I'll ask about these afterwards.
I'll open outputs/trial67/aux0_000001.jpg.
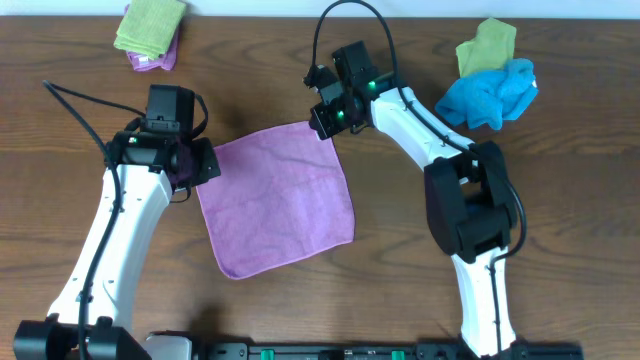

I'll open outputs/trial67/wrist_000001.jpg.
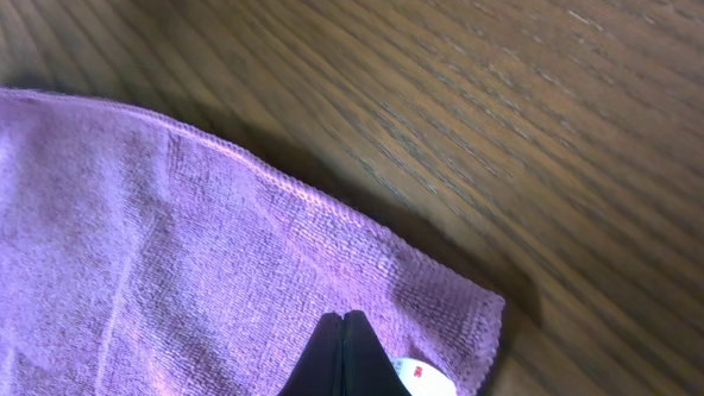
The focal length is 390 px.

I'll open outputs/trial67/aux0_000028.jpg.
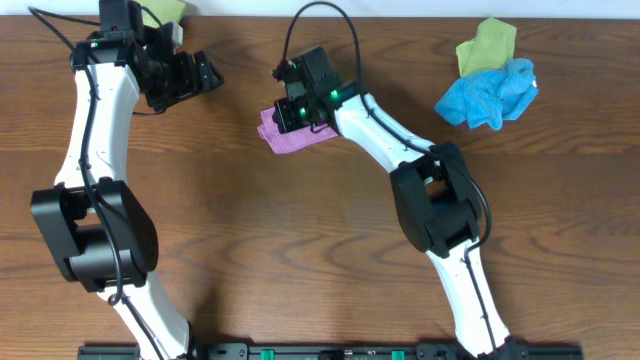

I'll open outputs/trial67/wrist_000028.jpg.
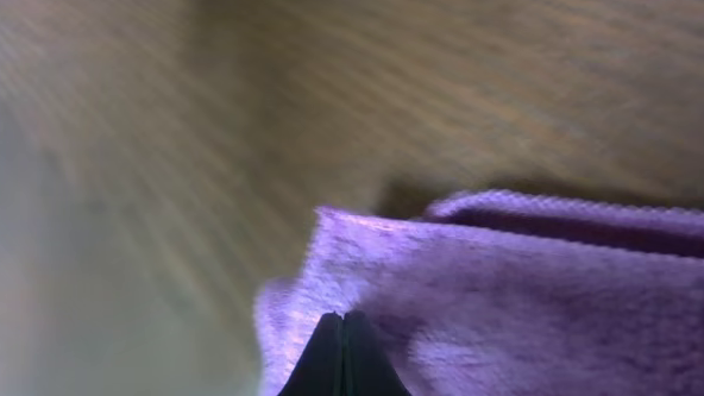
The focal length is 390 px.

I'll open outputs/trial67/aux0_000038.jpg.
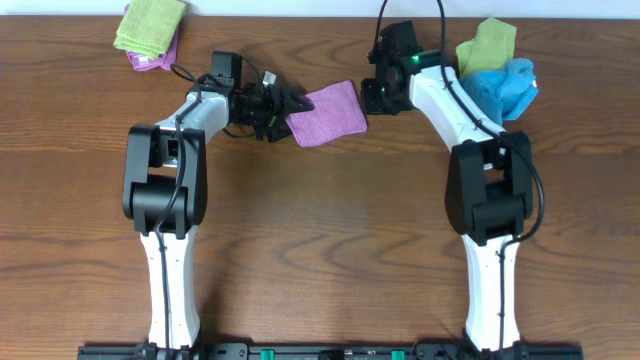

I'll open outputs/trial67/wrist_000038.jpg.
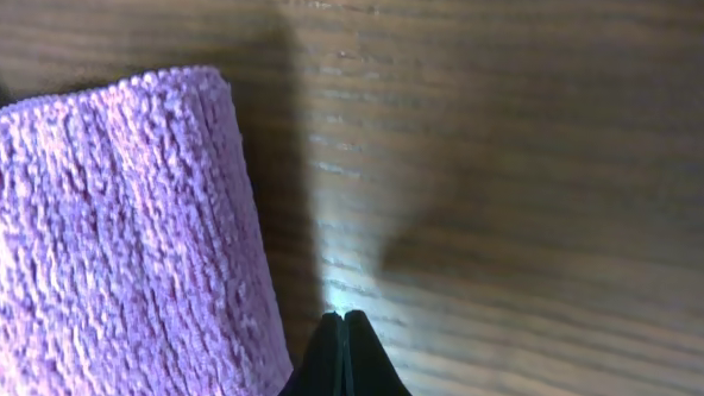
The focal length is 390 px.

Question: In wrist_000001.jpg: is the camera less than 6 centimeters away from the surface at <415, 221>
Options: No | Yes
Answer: No

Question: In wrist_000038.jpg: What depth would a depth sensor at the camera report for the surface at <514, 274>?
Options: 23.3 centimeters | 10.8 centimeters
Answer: 10.8 centimeters

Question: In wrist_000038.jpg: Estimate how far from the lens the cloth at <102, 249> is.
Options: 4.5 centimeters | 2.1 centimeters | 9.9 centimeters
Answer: 9.9 centimeters

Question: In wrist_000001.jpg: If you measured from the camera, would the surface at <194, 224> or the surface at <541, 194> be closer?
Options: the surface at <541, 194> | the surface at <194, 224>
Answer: the surface at <541, 194>

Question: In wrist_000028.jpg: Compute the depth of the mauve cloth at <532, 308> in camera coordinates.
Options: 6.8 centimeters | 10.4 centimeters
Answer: 10.4 centimeters

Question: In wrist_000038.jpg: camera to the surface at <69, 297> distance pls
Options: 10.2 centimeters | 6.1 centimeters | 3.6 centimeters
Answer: 10.2 centimeters

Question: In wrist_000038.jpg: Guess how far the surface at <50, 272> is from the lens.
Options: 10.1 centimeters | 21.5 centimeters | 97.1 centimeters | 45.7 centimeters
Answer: 10.1 centimeters

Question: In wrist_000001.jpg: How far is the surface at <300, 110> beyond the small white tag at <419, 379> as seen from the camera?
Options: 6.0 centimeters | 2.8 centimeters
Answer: 2.8 centimeters

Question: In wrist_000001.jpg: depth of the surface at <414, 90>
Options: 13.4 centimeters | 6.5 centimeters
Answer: 13.4 centimeters

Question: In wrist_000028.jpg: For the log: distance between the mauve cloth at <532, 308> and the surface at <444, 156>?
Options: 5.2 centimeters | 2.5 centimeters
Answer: 5.2 centimeters

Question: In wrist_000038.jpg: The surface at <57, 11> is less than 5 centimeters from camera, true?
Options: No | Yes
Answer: No

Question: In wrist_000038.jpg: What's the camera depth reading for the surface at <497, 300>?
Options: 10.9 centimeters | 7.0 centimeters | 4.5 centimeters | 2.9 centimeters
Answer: 10.9 centimeters

